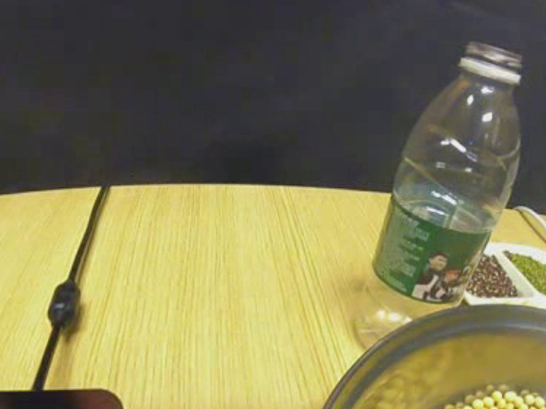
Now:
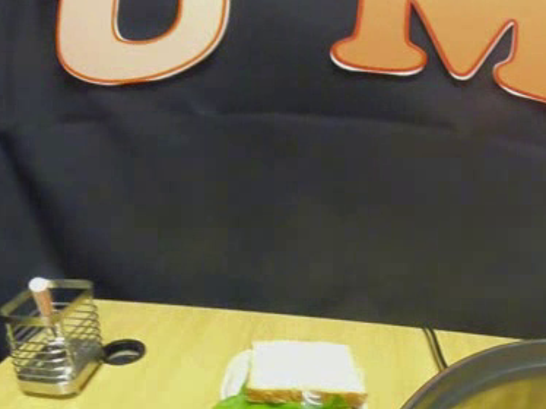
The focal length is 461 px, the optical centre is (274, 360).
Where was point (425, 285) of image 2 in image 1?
[114, 149]
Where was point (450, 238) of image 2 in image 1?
[131, 89]
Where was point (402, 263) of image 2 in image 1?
[80, 128]
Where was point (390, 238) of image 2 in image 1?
[59, 102]
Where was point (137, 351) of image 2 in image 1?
out of view
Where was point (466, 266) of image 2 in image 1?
[159, 119]
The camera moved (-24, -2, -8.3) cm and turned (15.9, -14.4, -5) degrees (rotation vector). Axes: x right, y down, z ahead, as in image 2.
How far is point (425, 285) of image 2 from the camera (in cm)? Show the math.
Same point in image 1: (114, 149)
Lens distortion: too large to triangulate
Depth ≈ 59.3 cm
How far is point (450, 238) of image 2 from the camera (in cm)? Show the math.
Same point in image 1: (131, 89)
Lens distortion: too large to triangulate
Depth ≈ 54.2 cm
